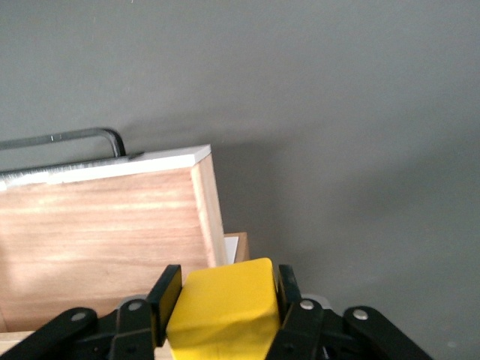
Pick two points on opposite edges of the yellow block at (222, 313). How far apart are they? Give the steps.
Real span ≈ 4.8 cm
Edge pixels: (170, 320), (277, 306)
Span in the image = sqrt((277 - 170)^2 + (320 - 306)^2) = 108 px
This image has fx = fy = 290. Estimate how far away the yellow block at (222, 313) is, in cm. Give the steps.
Depth = focal length * real span / span in the image = 290 * 4.8 / 108 = 12.9 cm
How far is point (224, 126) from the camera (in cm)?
42.5
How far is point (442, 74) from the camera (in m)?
0.391
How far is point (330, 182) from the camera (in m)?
0.440
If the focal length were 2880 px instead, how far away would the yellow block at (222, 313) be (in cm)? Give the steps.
Depth = focal length * real span / span in the image = 2880 * 4.8 / 108 = 128.0 cm
